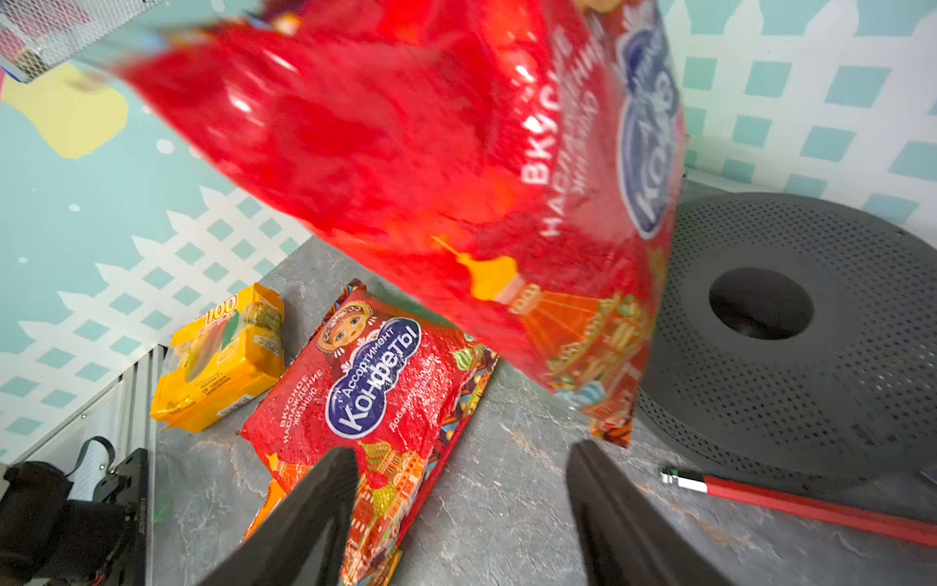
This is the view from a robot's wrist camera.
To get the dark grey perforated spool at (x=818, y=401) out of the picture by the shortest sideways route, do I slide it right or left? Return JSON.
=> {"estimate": "right"}
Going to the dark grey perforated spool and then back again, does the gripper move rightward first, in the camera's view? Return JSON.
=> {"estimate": "yes"}
